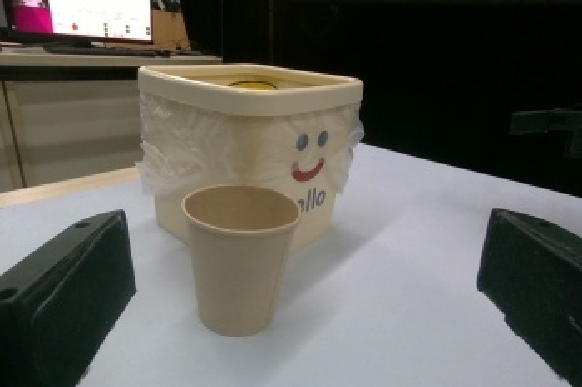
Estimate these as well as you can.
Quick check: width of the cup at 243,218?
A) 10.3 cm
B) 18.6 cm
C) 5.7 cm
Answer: C) 5.7 cm
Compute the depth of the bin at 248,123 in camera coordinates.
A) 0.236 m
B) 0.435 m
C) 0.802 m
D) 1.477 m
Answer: A) 0.236 m
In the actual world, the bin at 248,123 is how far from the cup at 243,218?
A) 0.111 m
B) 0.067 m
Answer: B) 0.067 m
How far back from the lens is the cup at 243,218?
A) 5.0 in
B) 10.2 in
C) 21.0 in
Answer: B) 10.2 in
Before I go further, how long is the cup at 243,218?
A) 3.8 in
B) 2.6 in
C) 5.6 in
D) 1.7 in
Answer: A) 3.8 in
